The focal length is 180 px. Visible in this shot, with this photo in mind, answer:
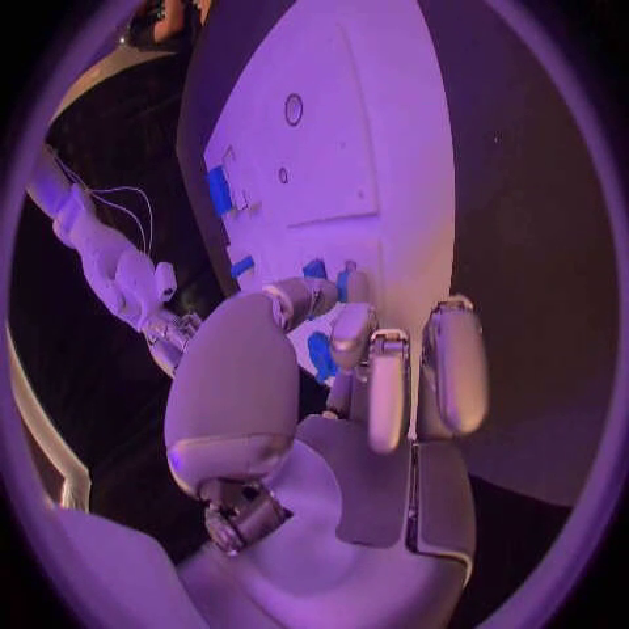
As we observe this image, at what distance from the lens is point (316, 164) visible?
0.406ft

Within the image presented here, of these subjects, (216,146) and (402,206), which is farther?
(216,146)

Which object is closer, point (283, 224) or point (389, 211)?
point (389, 211)

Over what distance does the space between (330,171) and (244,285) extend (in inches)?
11.32

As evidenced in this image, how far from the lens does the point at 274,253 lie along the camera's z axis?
22.9 centimetres

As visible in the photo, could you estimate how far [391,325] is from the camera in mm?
156

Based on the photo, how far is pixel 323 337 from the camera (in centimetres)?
24.3

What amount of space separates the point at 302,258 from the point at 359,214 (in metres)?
0.087

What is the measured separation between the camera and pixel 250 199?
19.4 cm

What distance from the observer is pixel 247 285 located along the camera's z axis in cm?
34.3

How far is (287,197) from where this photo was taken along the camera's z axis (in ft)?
0.536

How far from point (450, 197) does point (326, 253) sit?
0.111 metres

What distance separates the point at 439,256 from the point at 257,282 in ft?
0.916

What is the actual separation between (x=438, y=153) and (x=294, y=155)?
11.5cm

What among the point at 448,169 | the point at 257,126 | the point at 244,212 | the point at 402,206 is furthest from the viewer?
the point at 244,212

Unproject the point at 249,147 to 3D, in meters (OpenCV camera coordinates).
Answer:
(-0.079, -0.155, 0.163)

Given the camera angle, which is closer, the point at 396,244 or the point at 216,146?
the point at 396,244

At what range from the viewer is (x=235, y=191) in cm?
20.8

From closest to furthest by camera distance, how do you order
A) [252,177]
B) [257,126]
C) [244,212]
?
1. [257,126]
2. [252,177]
3. [244,212]

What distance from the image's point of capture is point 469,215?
7.8 cm

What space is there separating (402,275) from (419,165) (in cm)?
6.5

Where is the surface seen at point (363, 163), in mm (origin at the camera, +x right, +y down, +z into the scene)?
(31, -82, 102)

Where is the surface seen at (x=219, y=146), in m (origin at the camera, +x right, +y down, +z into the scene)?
(-0.153, -0.210, 0.205)
